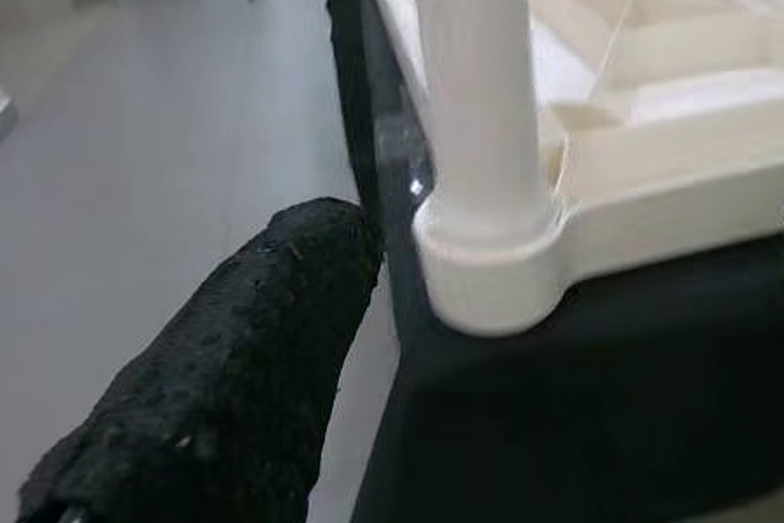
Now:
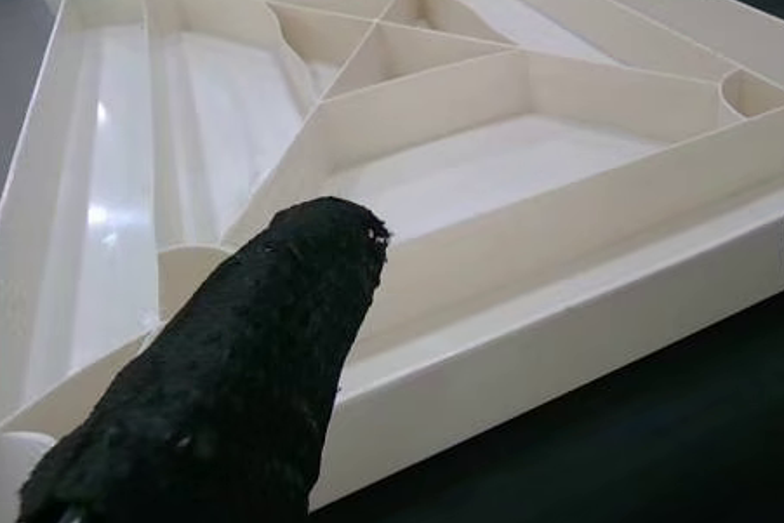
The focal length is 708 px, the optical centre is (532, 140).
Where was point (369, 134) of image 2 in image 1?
[653, 61]
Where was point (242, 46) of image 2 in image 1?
hidden
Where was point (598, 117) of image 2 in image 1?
out of view
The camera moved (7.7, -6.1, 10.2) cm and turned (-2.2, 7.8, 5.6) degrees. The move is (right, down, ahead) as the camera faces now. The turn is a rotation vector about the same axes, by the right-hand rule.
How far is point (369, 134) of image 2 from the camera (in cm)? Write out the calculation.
Same point in image 1: (653, 61)
Lens distortion: small
Corrected for the turn = (653, 61) rotated by (2.2, -7.8, -5.6) degrees = (546, 28)
Parallax in x = 546 − 369 = 177 px
Pixels from centre = 546 − 532 = 14 px
Depth = (focal length × move right − pixels from centre × move ahead) / parallax = (708 × 7.7 − 14 × 10.2) / 177 = (5451.6 − 142.8) / 177 = 5308.8 / 177 = 30.0 cm
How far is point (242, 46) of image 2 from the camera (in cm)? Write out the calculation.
Same point in image 1: hidden, so can't triangulate
Estimated depth ≈ 42.1 cm
